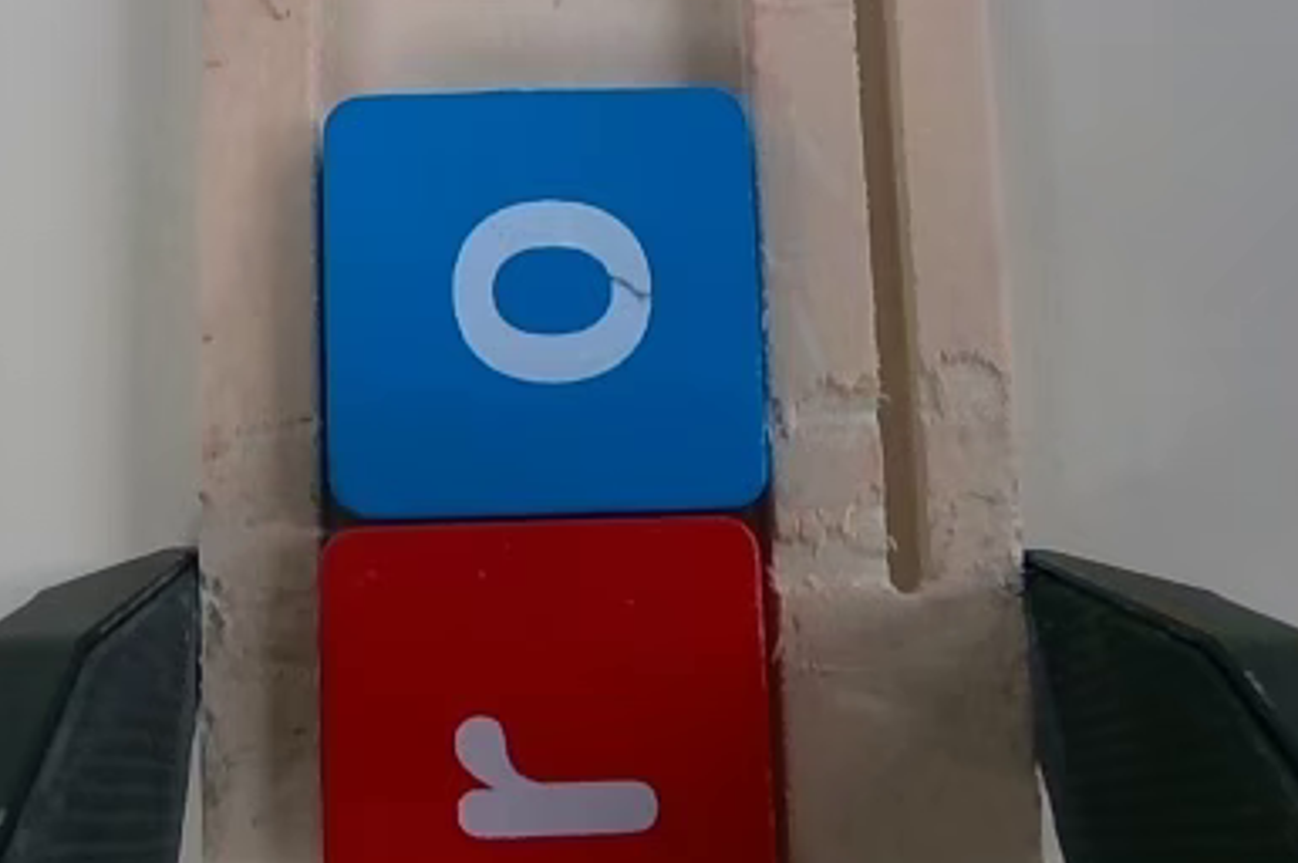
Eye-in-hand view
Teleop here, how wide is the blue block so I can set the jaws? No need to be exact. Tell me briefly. About 3 centimetres across.
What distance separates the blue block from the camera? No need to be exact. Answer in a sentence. It's roughly 10 centimetres from the lens.
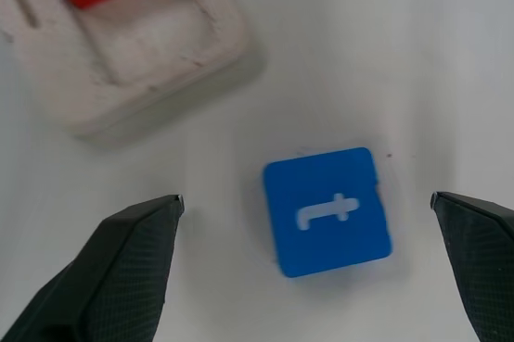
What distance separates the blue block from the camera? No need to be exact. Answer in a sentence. It's roughly 10 centimetres from the lens.
